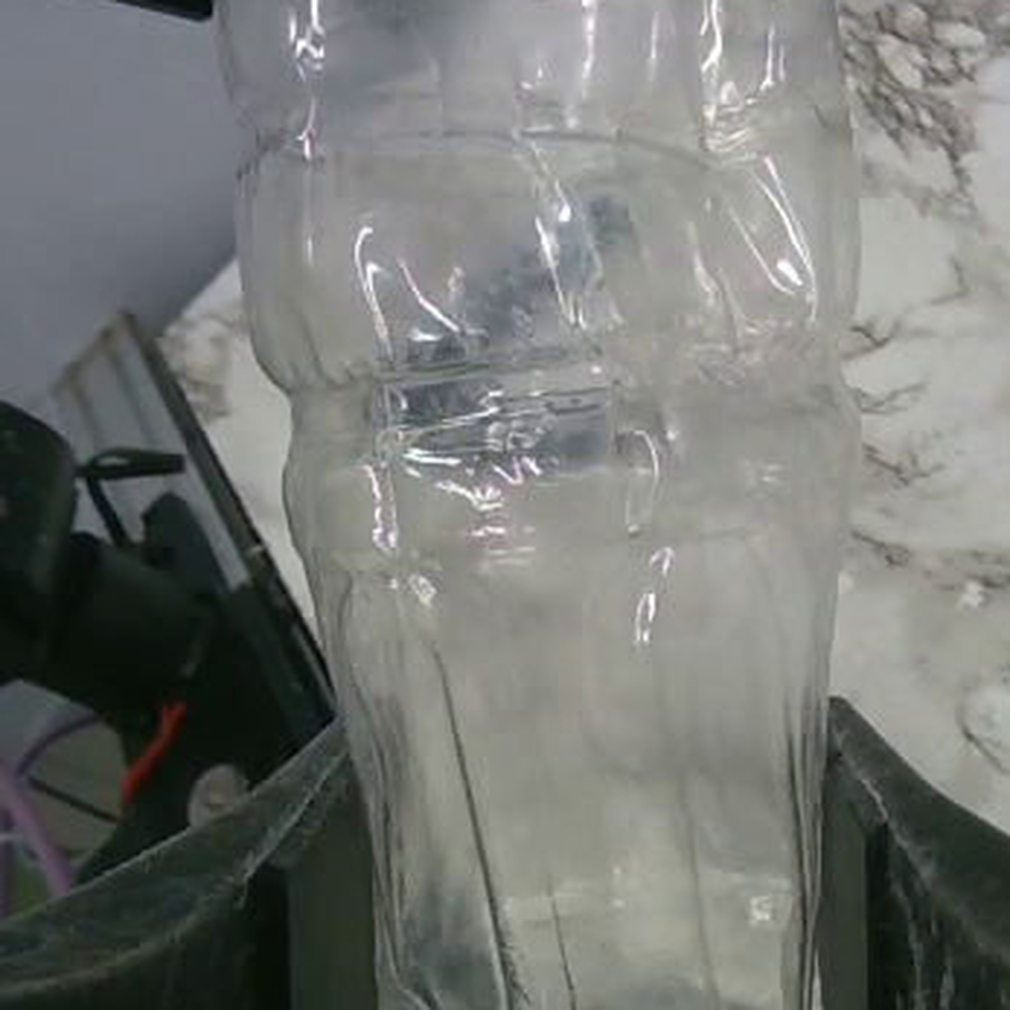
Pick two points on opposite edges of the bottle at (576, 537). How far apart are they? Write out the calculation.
Actual size ≈ 6.1 cm
Edge pixels: (306, 562), (846, 513)
Size in pixels = √((846 - 306)² + (562 - 513)²) = 542 px
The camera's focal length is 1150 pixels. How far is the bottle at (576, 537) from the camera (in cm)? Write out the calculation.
Distance from the camera = focal length × actual size / size in pixels = 1150 × 6.1 / 542 = 12.9 cm
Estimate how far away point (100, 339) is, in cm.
67.9
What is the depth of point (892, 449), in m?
0.351
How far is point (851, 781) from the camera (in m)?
0.118
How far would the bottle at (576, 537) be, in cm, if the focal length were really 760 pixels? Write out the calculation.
Distance from the camera = focal length × actual size / size in pixels = 760 × 6.1 / 542 = 8.6 cm
